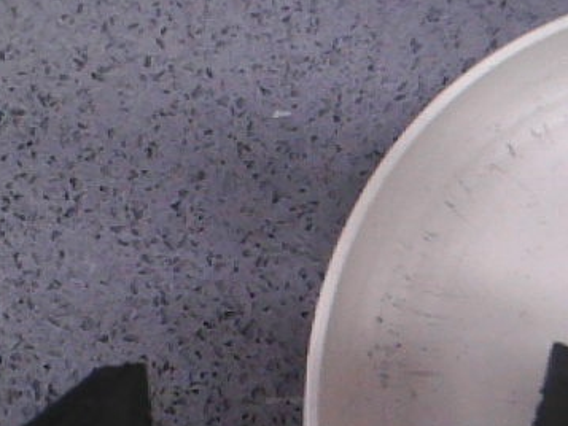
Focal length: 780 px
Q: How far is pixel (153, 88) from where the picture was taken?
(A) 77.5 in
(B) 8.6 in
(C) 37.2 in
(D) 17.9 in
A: (B)
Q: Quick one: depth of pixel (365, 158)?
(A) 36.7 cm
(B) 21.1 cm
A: (B)
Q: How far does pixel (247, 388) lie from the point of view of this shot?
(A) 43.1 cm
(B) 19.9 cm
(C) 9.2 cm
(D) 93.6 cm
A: (B)
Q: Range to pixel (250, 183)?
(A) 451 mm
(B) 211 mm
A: (B)
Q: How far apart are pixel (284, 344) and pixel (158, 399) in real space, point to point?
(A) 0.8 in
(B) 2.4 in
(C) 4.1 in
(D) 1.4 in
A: (D)
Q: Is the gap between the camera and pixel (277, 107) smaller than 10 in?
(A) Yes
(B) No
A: (A)
